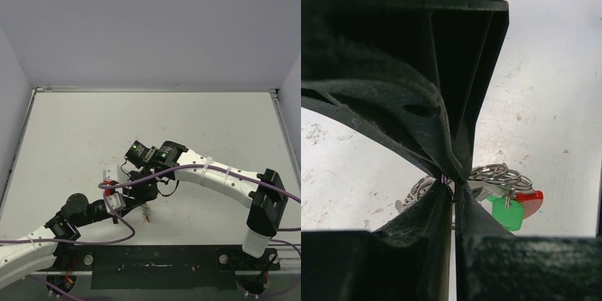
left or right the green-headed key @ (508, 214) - Right
